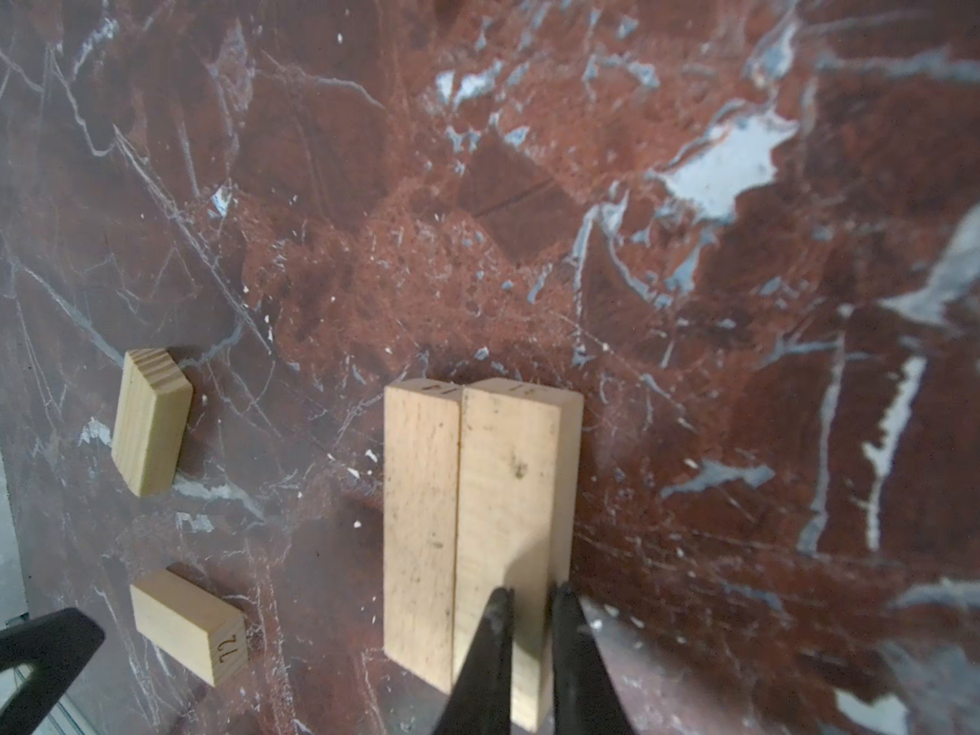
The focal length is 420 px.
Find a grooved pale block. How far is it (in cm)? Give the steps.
Location: (157, 389)
Edge pixels: (140, 495), (162, 349)
Apparent size = sqrt((162 - 140)^2 + (495 - 349)^2) = 148 px
Physical size: about 6.5 cm
Distance from the camera = focal length * physical size / apparent size = 420 * 6.5 / 148 = 18.4 cm
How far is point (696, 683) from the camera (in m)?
0.09
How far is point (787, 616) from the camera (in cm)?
8.2
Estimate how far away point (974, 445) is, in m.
0.07
